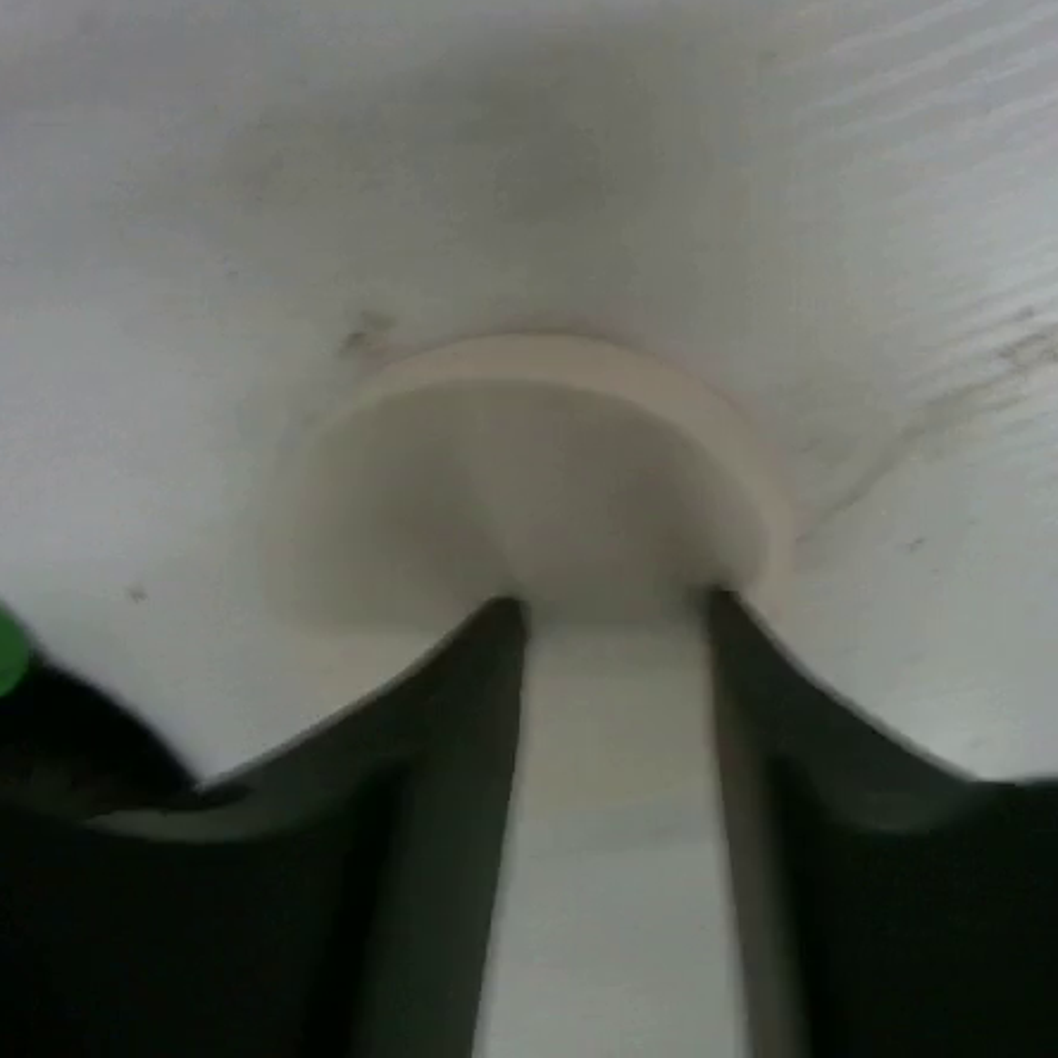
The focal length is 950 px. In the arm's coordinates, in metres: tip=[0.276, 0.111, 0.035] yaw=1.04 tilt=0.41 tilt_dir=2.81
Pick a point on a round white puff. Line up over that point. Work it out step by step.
Round white puff: pixel (537, 475)
Spot straight below the gripper: (622, 576)
Error right in the picture ≈ -0.013 m
Error up in the picture ≈ 0.019 m
Picture right, in the arm's axes = (cos(yaw), sin(yaw)) = (cos(1.04), sin(1.04)) = (0.506, 0.862)
Picture up, in the arm's axes = (-sin(yaw), cos(yaw)) = (-0.862, 0.506)
Move = error right × picture right + error up × picture up = -0.013 × (0.506, 0.862) + 0.019 × (-0.862, 0.506) = (-0.023, -0.002) m
New position = tip + move = (0.276, 0.111) + (-0.023, -0.002) = (0.253, 0.109) m
Distance to move = √((-0.023)² + (-0.002)²) = 0.023 m
Lined up already (within 0.02 m)? 0.023 ≥ 0.02, so no
